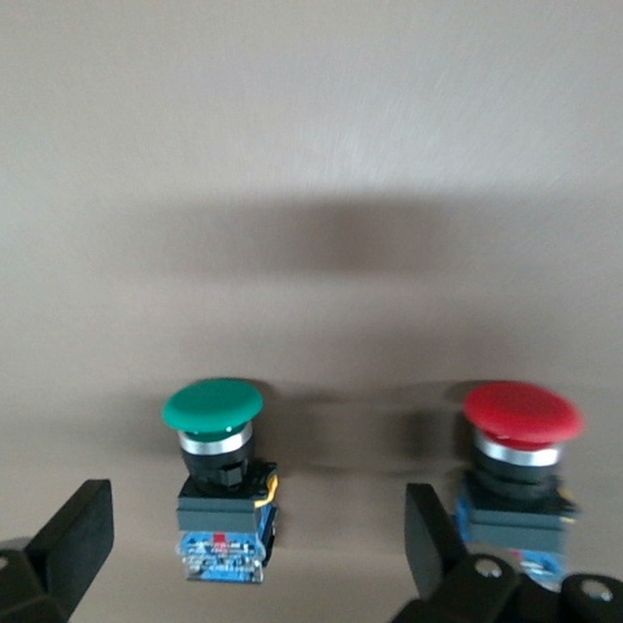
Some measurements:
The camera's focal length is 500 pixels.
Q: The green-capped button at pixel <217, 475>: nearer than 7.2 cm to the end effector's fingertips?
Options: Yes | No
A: Yes
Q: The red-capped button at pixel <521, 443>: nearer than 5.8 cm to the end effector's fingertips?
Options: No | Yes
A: No
